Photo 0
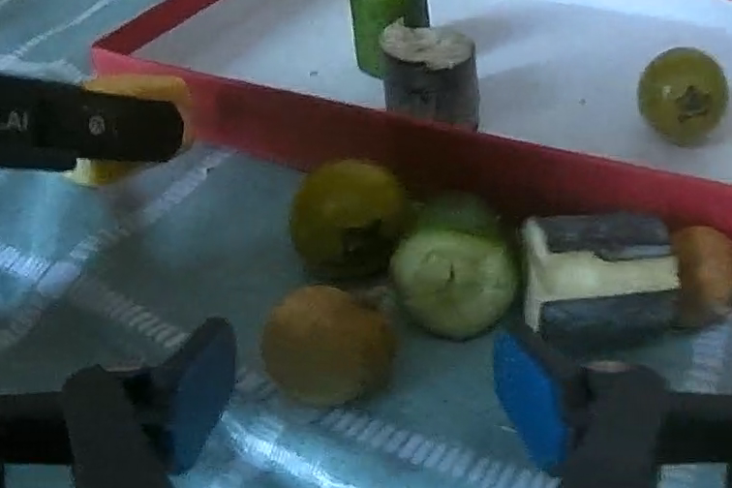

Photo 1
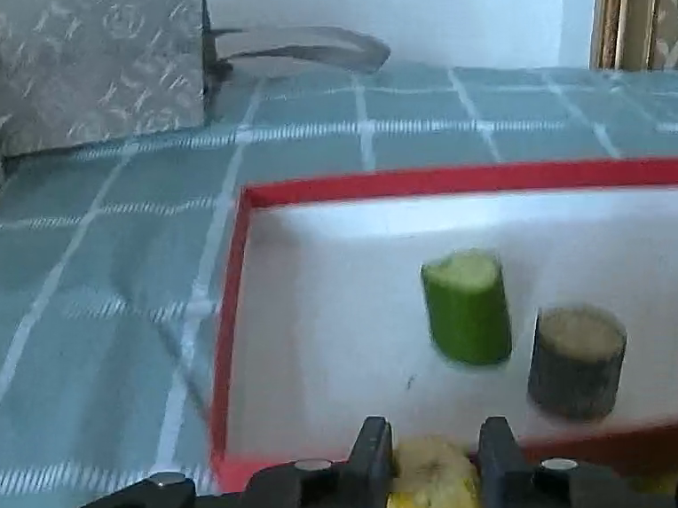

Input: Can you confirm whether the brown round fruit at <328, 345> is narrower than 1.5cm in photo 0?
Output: No.
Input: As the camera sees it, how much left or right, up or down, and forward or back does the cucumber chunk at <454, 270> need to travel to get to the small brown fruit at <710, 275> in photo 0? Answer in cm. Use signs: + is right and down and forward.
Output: (+6.7, +0.3, -0.7)
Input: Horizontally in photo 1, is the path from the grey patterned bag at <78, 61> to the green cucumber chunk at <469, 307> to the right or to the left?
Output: right
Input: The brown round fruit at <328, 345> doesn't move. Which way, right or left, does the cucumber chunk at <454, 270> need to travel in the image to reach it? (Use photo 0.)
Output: left
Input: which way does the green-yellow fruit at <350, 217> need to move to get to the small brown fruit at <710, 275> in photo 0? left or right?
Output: right
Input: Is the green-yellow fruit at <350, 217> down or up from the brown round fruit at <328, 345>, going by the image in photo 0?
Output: up
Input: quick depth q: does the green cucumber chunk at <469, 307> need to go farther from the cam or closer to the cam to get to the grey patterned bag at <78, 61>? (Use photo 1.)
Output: farther
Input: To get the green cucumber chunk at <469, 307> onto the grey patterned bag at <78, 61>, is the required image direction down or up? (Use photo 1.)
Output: up
